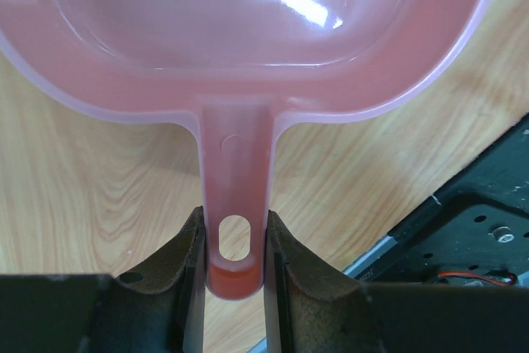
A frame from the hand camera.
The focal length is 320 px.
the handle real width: 24 mm
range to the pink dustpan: 122 mm
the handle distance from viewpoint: 112 mm
